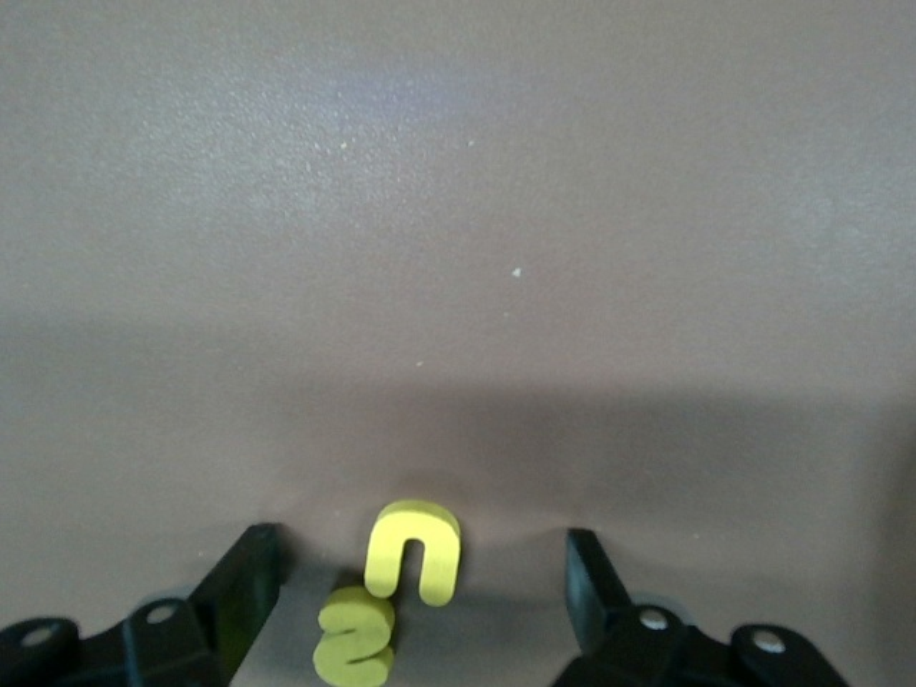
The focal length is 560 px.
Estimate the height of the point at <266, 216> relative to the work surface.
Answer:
Its height is 0.000 m.
